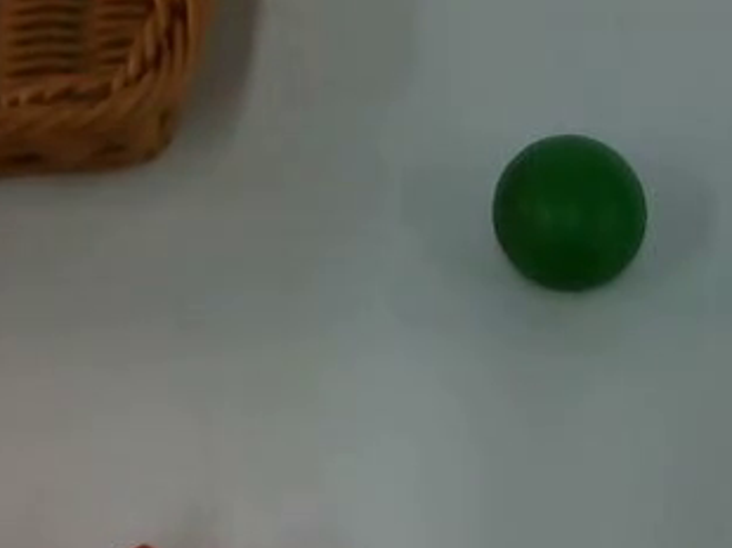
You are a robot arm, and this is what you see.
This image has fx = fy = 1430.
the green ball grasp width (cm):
4
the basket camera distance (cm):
37
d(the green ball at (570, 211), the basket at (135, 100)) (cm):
12
